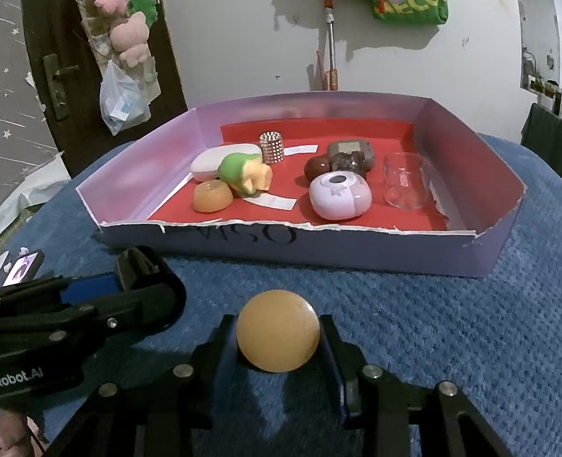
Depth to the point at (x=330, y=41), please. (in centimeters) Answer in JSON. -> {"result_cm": 88.7}
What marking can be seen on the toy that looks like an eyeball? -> It has a purple ring with a dark centre, like an iris and pupil.
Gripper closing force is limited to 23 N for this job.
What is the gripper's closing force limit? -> 23 N
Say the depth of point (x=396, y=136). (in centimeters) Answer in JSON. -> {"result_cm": 28.8}
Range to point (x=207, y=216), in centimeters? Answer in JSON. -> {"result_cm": 22.2}
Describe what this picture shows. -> A black robotic gripper is around a round tan object on a blue cloth surface, in front of an open box with a red inside that holds several small items.
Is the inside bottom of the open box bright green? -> No, the inside bottom of the box is red.
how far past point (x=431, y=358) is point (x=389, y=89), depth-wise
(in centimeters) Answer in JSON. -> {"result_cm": 89.8}
